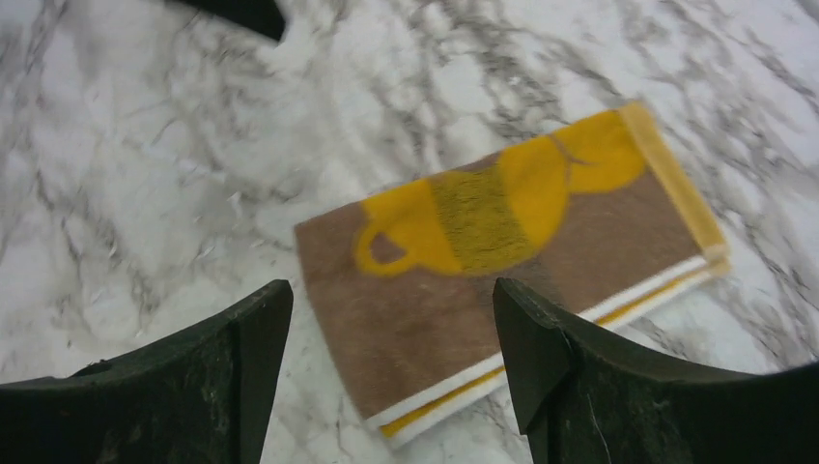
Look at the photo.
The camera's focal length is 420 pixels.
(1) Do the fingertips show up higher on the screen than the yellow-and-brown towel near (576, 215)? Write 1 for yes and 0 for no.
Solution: 0
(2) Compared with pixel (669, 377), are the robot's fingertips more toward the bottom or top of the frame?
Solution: top
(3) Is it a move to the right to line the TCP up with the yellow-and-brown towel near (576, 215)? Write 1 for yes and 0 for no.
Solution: 1
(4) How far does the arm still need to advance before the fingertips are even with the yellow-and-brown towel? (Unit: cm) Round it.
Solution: 10 cm
